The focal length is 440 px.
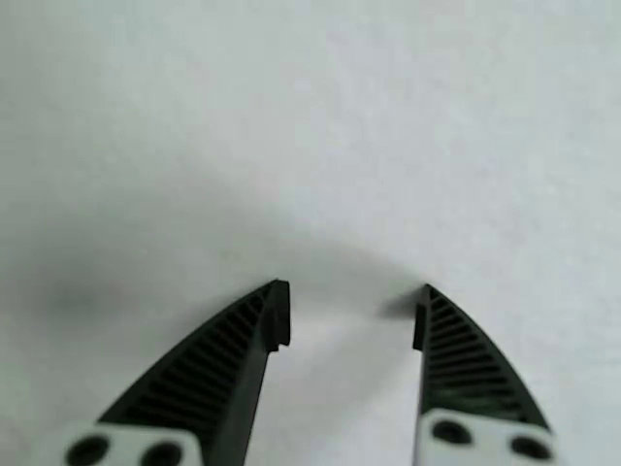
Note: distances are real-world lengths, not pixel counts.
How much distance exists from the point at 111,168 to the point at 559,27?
0.411 feet

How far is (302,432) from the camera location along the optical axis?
17.3 cm

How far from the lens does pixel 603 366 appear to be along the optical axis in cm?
15.7

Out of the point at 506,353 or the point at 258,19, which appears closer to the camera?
the point at 258,19

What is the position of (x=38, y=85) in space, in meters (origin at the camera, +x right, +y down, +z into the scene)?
(-0.070, -0.038, 0.117)

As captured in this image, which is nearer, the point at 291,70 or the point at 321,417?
the point at 291,70

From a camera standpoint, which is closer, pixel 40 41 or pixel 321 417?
pixel 40 41

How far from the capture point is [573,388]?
0.528 ft

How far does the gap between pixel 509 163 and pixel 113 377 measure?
151 mm

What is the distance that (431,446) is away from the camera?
72mm

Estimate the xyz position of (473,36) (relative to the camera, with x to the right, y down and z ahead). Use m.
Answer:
(0.043, -0.048, 0.112)

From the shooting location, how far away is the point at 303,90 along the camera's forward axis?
0.118 m

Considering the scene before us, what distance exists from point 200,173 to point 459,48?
77mm

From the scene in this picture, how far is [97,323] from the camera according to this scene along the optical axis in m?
0.151

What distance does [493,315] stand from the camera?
0.148 metres

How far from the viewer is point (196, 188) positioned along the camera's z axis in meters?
0.129

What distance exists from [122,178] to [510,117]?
4.32 inches

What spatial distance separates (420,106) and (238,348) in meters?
0.078

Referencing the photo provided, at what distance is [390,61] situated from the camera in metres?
0.114

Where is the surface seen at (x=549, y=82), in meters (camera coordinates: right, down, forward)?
(0.066, -0.038, 0.117)

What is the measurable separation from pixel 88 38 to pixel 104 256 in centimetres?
6.4
